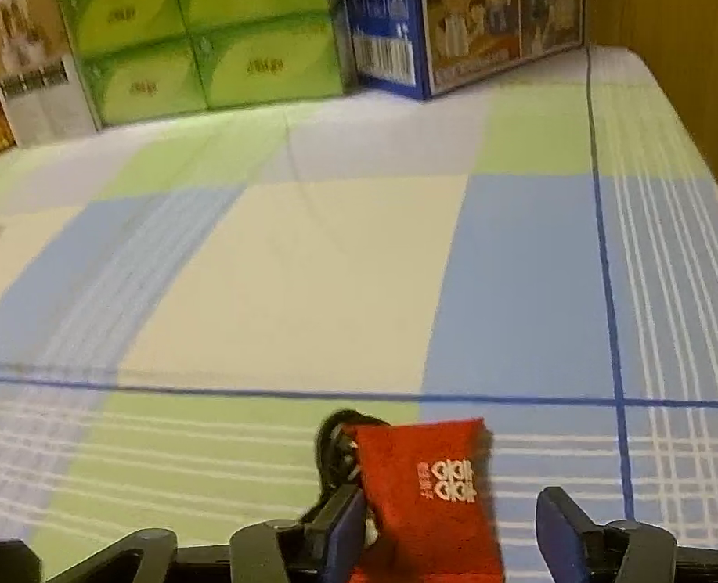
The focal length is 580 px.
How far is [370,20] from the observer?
441 mm

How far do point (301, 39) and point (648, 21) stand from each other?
33.7 cm

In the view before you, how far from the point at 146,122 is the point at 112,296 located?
289 millimetres

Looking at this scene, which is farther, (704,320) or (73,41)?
(73,41)

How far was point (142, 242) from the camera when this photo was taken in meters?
0.352

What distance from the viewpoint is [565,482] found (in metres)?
0.178

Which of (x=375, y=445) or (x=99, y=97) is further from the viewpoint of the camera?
(x=99, y=97)

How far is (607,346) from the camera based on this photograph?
0.221 meters

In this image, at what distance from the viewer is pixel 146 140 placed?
0.495 m

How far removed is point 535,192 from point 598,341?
0.121 m

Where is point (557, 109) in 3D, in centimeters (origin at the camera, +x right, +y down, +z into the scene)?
(14.3, -13.8, 40.3)

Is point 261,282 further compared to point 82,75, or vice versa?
point 82,75

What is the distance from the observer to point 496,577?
0.152 metres

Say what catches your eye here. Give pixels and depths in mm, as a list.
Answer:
- red packet (433, 507): 161 mm
- checked tablecloth (294, 257): 306 mm

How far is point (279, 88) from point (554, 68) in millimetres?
241

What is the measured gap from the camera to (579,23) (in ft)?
1.678

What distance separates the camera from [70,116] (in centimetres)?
53.9

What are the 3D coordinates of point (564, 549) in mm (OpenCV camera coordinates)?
(37, 47, 94)
